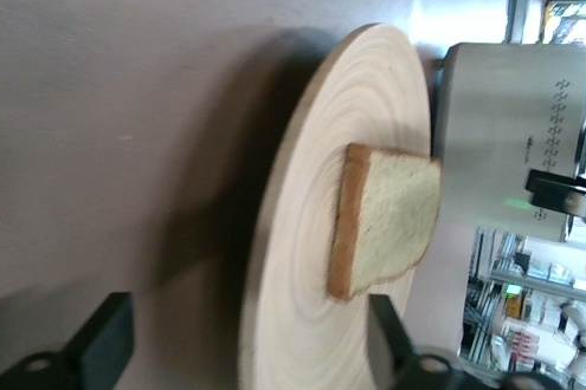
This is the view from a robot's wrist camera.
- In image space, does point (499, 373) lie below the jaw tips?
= yes
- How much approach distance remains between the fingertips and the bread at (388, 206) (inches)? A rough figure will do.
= 6
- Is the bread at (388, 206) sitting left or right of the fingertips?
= right
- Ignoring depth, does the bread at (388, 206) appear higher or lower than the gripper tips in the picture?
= higher
